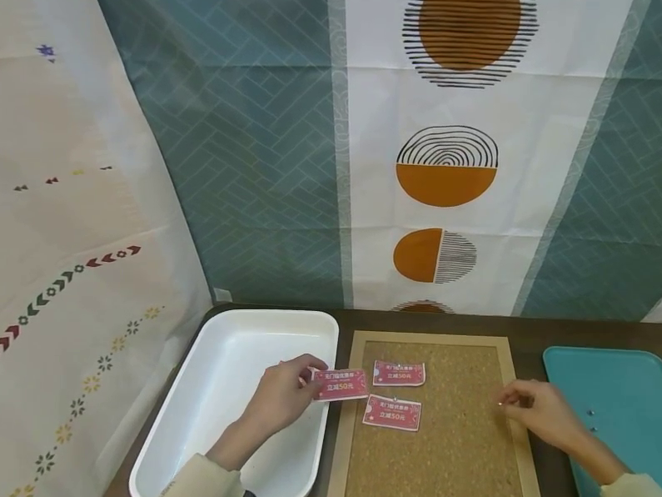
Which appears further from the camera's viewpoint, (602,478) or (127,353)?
(127,353)

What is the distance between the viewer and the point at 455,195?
0.608 m

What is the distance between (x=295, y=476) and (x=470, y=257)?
46.8 centimetres

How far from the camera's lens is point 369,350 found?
73.1 centimetres

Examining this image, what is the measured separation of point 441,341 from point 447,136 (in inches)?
16.46

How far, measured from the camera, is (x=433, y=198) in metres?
0.618

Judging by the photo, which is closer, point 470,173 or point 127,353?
point 470,173

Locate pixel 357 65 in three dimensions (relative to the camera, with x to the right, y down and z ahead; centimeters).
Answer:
(3.4, -25.7, 51.0)

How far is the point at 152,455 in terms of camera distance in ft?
1.935

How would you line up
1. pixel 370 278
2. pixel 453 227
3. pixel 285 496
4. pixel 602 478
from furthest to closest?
pixel 370 278 > pixel 453 227 > pixel 285 496 > pixel 602 478

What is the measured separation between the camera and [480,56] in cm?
48.0

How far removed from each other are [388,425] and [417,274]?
0.967 ft

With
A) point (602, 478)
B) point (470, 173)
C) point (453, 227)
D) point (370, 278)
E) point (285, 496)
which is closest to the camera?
point (602, 478)

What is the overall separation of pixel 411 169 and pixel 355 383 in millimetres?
376

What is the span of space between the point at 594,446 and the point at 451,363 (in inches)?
10.73

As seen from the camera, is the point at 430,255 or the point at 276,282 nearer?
the point at 430,255

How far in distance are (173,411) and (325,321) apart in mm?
279

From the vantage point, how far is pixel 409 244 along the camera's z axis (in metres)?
0.688

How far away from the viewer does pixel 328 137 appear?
0.566m

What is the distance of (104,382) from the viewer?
650mm

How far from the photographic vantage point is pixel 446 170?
1.917ft

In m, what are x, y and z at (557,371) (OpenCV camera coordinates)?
(0.397, 0.242, 0.634)

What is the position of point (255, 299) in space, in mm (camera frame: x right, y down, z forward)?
(-157, 120, 858)
